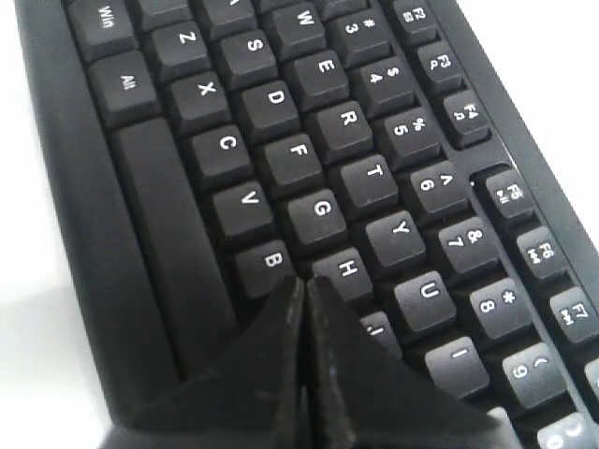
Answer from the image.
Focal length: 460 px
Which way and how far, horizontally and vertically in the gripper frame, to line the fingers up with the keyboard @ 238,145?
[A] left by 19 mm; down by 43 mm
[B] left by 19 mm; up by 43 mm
B
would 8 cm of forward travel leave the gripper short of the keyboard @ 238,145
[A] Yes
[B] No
B
